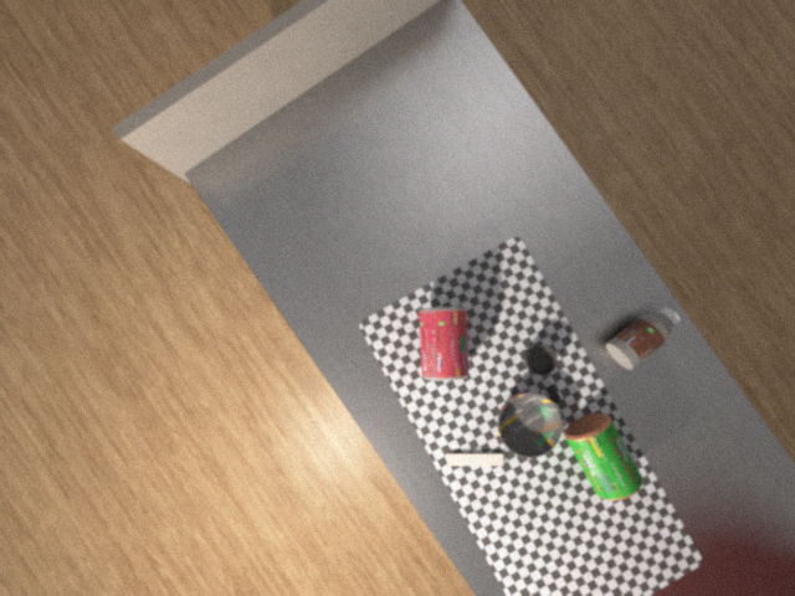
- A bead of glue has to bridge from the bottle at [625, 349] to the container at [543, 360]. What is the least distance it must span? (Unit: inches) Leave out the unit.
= 3
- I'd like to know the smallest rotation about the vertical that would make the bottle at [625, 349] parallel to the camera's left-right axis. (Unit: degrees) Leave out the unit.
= 38
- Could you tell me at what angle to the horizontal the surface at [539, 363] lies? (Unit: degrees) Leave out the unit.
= 1
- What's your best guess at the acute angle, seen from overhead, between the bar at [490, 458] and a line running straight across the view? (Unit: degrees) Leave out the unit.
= 0
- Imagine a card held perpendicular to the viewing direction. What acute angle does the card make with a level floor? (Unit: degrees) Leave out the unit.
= 2
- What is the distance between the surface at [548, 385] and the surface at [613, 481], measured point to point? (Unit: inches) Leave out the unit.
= 6
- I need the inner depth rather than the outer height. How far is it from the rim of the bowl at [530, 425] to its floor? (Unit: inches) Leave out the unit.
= 1
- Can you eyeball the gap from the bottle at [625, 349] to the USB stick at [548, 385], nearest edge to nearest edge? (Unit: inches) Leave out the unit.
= 4
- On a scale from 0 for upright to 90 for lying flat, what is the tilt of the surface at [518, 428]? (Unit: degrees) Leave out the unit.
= 90
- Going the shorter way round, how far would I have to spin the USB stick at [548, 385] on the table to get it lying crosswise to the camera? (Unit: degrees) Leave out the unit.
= 60
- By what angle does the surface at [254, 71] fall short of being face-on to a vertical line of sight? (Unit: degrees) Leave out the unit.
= 90
